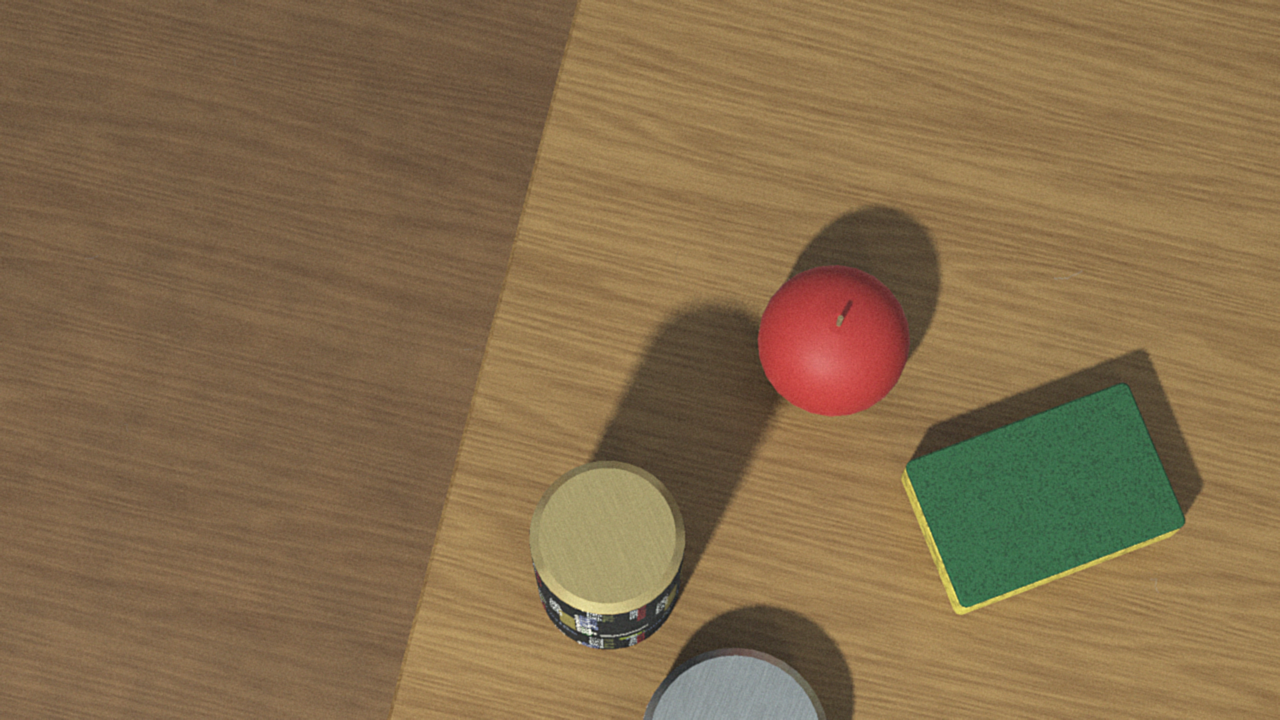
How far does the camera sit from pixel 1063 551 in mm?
1270

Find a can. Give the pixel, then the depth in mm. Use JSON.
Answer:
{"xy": [607, 554], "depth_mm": 1174}

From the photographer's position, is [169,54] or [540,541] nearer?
[540,541]

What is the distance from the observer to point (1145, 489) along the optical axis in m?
1.28

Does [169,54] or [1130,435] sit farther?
[169,54]

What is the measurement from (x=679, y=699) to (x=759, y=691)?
0.04 metres

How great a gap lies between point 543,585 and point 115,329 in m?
1.07

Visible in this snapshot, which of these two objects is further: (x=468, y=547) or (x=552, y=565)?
(x=468, y=547)

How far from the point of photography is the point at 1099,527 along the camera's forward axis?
4.175 ft

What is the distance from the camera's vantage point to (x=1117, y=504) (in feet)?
4.18

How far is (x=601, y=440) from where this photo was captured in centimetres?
131.0

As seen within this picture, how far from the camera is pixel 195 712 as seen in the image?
6.945 ft

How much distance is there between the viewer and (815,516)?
4.270ft

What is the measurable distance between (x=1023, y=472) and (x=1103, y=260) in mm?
121

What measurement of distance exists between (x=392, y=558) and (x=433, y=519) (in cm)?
4.4

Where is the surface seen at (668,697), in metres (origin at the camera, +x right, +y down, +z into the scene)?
(0.013, 0.151, 1.247)

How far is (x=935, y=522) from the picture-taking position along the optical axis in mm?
1273

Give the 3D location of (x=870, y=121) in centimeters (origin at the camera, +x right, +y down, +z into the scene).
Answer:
(11.2, -11.5, 134.7)
